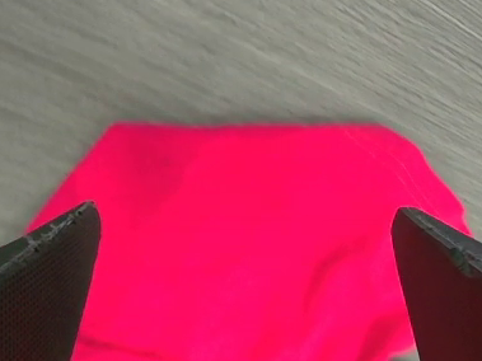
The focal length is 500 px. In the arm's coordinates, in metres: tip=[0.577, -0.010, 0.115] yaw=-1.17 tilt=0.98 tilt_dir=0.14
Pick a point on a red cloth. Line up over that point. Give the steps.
Red cloth: pixel (244, 322)
Going straight down, the gripper lands at: (189, 206)
Gap right in the image ≈ 0.029 m
Gap up in the image ≈ -0.057 m
Image right, in the arm's axes = (cos(yaw), sin(yaw)) = (cos(-1.17), sin(-1.17)) = (0.390, -0.921)
Image up, in the arm's axes = (-sin(yaw), cos(yaw)) = (0.921, 0.390)
Move = gap right × image right + gap up × image up = 0.029 × (0.390, -0.921) + (-0.057) × (0.921, 0.390) = (-0.041, -0.049) m
Target = tip + move = (0.577, -0.010) + (-0.041, -0.049) = (0.536, -0.059) m
Distance to move = √((-0.041)² + (-0.049)²) = 0.064 m
Lined up to begin with (within 0.02 m)? 0.064 ≥ 0.02, so no
